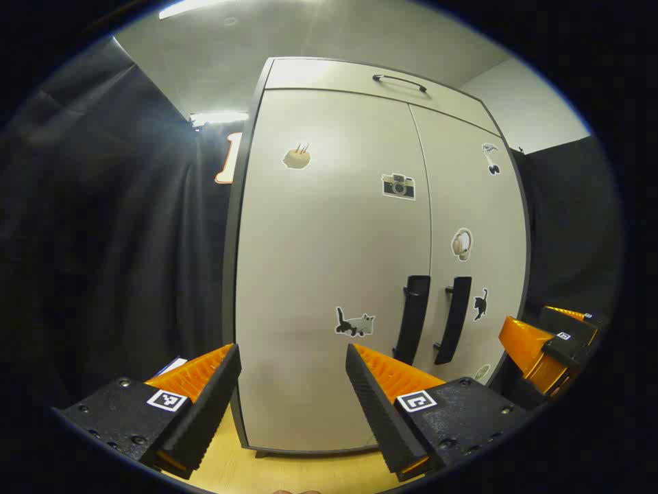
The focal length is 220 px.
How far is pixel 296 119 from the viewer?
0.270 metres

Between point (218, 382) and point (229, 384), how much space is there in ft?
0.067

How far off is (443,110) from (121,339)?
116.4 centimetres

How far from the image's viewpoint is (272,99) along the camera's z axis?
270 mm

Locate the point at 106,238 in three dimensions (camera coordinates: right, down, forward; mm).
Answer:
(-731, -37, 445)

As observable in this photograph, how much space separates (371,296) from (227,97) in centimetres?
148.9

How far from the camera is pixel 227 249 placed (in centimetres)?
23.8

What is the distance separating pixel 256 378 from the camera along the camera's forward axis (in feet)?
0.787

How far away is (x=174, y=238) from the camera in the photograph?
2.247 feet

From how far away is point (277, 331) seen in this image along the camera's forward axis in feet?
0.811

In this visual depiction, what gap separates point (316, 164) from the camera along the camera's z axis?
0.266 meters

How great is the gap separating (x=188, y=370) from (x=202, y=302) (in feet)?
2.344

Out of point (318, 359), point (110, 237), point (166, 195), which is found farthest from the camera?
point (166, 195)

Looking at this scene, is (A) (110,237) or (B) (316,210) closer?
(B) (316,210)

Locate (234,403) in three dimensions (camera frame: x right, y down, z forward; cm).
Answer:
(-13.1, 27.6, 23.1)

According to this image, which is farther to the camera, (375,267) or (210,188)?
(210,188)

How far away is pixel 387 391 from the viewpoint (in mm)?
87
